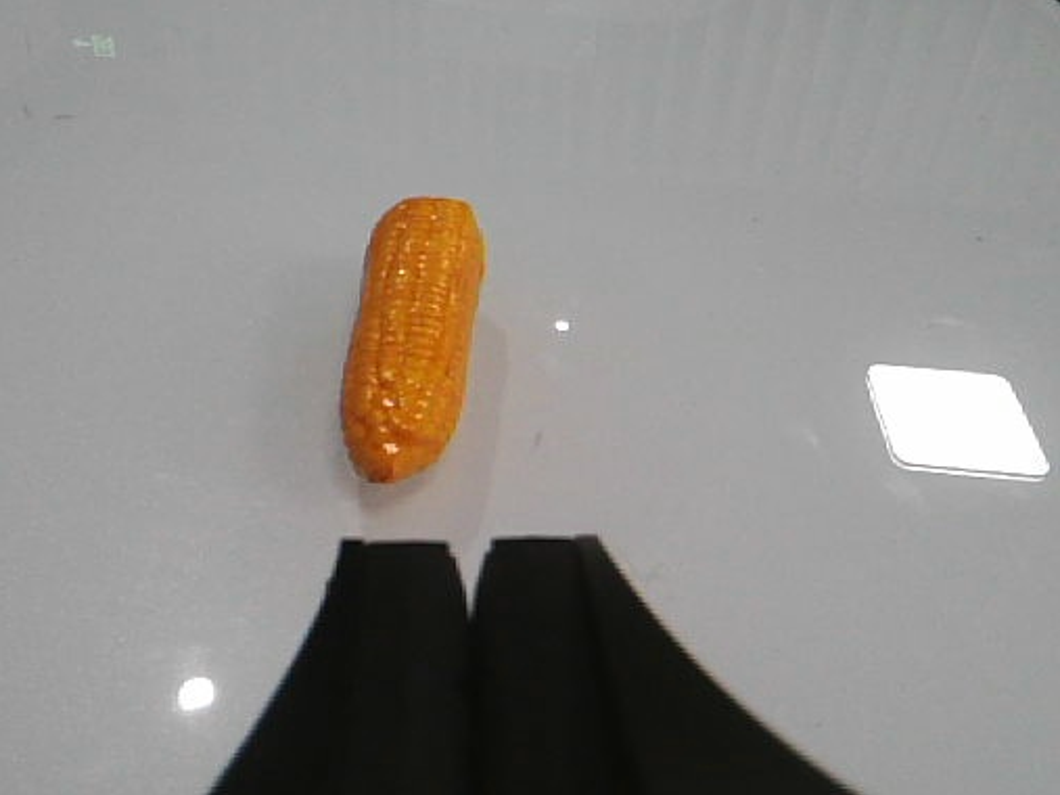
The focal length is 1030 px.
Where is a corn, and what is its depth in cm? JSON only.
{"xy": [412, 335], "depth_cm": 32.9}
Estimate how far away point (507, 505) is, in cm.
32.4
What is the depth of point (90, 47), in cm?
61.1
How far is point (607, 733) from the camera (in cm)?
8.5
